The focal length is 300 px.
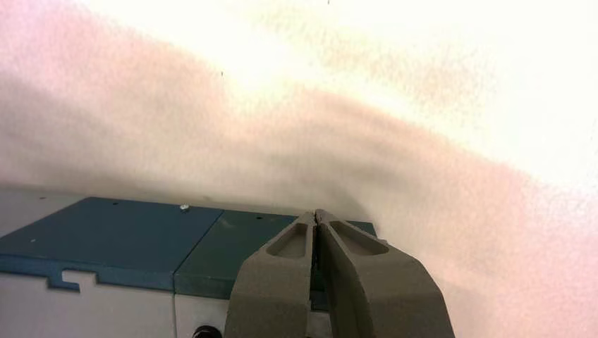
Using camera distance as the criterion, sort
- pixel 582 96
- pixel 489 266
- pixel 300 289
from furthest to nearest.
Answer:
pixel 489 266
pixel 582 96
pixel 300 289

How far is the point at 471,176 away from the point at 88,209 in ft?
0.832

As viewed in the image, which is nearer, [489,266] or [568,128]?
[568,128]

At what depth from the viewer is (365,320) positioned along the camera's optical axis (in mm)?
72

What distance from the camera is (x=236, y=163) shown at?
0.209 metres

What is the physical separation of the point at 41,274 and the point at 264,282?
0.444 ft

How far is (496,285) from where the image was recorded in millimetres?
214

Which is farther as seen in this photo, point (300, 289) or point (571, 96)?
point (571, 96)

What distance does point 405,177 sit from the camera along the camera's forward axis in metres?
0.200

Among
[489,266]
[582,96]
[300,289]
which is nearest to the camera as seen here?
[300,289]

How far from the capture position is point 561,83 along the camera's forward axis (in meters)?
0.178

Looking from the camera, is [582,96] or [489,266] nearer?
[582,96]

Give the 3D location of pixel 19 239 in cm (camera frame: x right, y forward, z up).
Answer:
(-14.4, 15.6, -3.6)

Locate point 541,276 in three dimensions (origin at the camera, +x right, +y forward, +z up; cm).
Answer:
(17.5, 21.0, -7.5)

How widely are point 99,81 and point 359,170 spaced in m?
0.187

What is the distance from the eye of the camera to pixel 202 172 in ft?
0.699

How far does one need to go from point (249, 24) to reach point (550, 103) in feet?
0.625

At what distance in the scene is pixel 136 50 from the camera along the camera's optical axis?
19.5cm

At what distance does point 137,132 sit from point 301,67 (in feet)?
0.402

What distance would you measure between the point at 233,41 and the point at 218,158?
0.078 meters

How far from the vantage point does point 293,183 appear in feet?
0.685

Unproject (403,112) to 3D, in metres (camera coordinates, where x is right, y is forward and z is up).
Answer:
(0.069, 0.190, 0.037)

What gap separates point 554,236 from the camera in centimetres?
20.1
